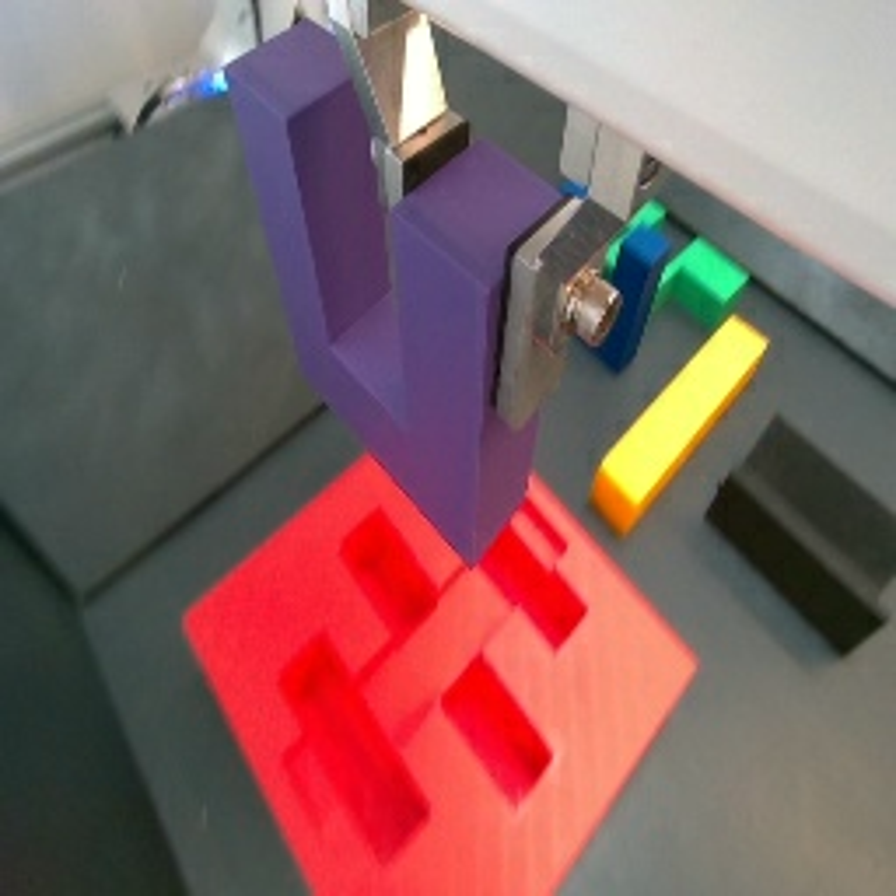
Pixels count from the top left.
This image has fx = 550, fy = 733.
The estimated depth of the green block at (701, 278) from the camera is 53.6 centimeters.
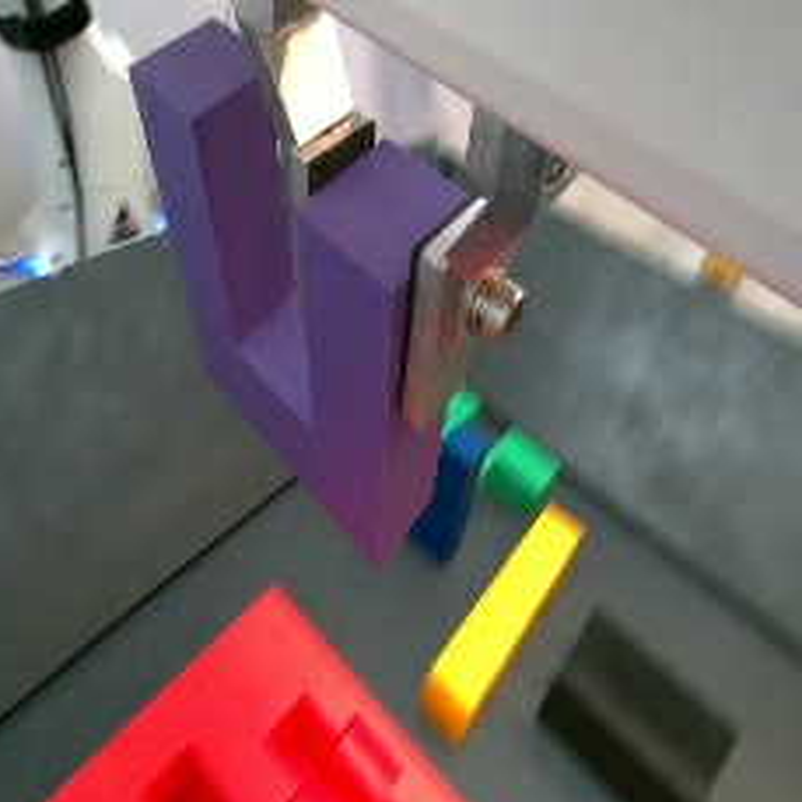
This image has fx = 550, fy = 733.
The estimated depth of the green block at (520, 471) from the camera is 56.1 centimeters.
